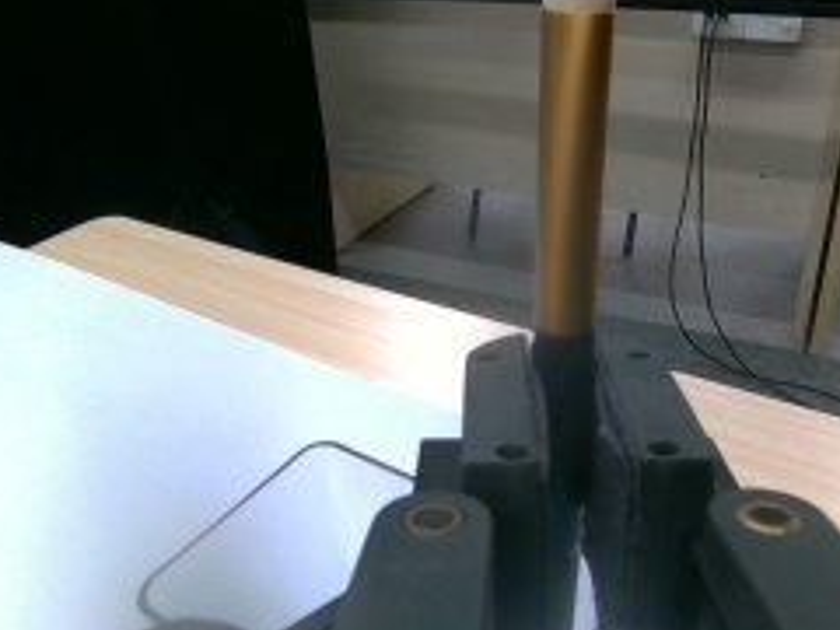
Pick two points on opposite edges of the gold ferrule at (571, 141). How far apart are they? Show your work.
Actual size ~ 3.3 cm
Edge pixels: (562, 334), (578, 13)
Size in the image = sqrt((578 - 562)**2 + (334 - 13)**2) = 321 px
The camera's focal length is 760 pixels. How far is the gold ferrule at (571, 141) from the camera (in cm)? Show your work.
Distance = focal length * actual size / size in the image = 760 * 3.3 / 321 = 7.8 cm
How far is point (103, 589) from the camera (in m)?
0.293
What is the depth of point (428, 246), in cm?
202.1
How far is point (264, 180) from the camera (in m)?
1.440
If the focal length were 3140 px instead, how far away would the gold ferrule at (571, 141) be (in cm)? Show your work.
Distance = focal length * actual size / size in the image = 3140 * 3.3 / 321 = 32.3 cm
